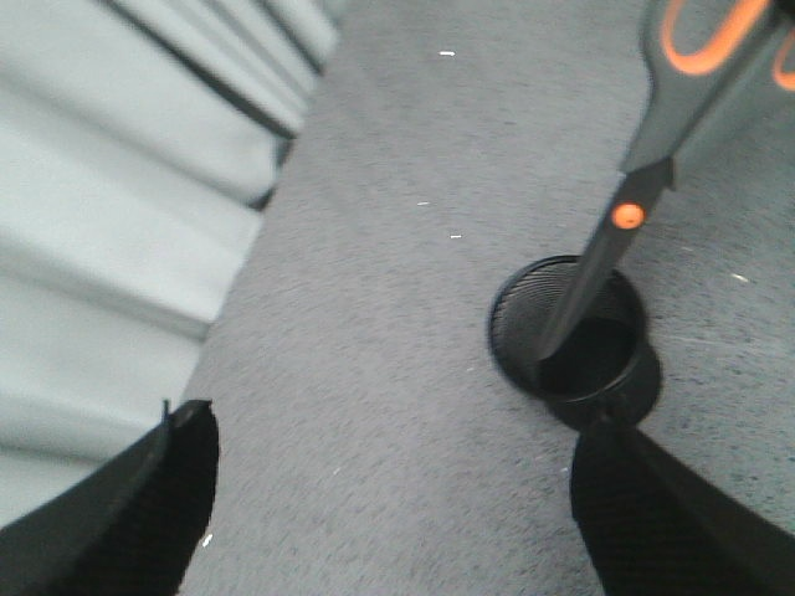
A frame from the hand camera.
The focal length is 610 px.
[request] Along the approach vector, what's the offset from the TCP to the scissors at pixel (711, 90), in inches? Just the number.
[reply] 4.2
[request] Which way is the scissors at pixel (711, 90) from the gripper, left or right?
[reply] right
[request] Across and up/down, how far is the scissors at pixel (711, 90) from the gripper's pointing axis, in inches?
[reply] right by 4.0 / up by 2.3
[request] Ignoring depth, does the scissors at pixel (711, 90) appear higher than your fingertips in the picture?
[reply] yes
